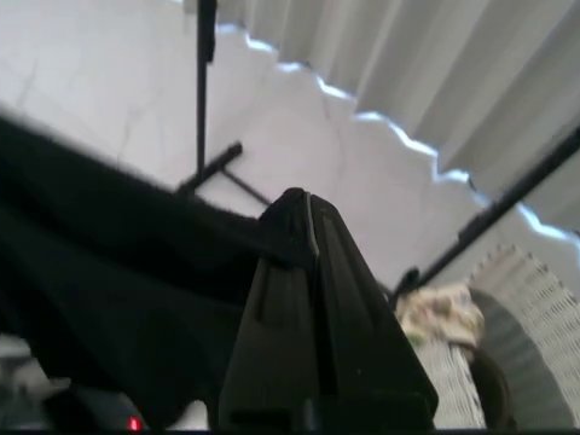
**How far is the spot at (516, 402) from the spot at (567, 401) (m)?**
roughly 0.123 m

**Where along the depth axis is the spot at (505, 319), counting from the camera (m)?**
roughly 0.895 m

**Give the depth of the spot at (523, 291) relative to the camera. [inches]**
roughly 33.3 in

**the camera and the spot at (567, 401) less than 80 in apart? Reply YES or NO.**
YES

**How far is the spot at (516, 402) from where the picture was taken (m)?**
roughly 0.889 m

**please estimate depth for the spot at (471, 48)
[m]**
roughly 1.177 m

